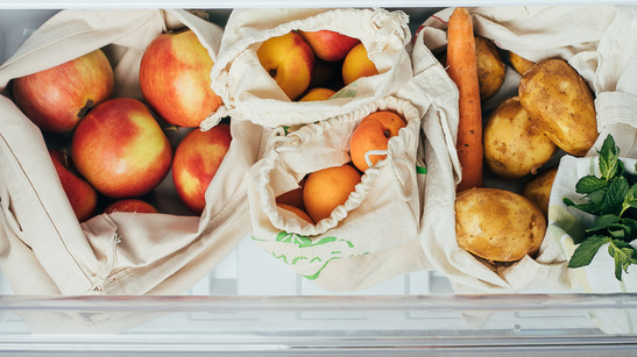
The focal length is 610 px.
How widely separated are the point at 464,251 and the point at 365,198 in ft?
0.42

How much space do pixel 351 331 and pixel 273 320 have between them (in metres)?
0.08

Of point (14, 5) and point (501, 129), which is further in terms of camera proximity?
point (501, 129)

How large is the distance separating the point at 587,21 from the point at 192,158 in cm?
51

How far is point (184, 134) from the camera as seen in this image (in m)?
0.84

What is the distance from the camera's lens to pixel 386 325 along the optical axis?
0.62 m

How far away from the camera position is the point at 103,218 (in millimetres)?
740

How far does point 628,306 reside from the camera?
0.56m

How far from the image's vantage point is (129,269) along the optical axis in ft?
2.41

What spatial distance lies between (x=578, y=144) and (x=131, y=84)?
22.9 inches

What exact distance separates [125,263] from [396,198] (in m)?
0.32

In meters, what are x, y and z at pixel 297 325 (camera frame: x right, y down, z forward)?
(-0.02, 0.15, 0.62)

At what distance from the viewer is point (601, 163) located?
0.63m

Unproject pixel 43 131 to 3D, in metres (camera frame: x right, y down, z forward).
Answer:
(-0.36, -0.06, 0.82)

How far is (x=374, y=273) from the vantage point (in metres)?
0.73

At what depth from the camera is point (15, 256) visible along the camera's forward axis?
739 mm

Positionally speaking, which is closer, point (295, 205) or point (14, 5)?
point (14, 5)

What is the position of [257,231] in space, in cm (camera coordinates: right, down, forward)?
(-7, 6, 68)

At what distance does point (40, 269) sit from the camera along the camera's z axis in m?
0.74

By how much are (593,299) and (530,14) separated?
0.36m
